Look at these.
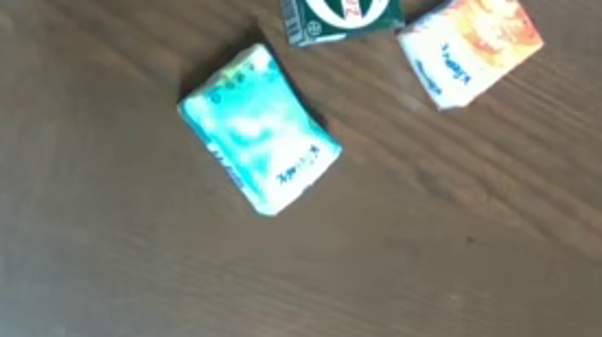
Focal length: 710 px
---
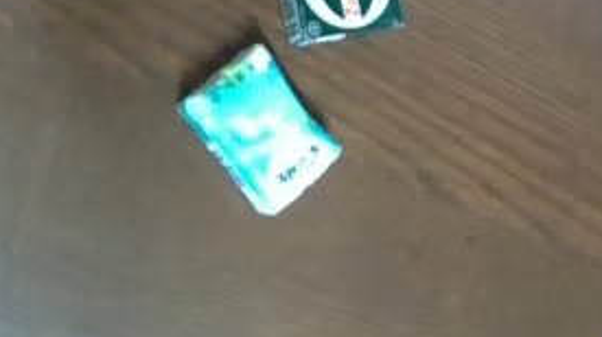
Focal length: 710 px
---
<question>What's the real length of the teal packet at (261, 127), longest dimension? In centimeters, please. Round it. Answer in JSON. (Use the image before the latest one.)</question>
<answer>{"estimate_cm": 8}</answer>
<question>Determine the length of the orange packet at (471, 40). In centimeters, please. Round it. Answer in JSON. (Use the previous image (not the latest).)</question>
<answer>{"estimate_cm": 8}</answer>
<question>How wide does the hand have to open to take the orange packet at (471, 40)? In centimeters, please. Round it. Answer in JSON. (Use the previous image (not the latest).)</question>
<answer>{"estimate_cm": 5}</answer>
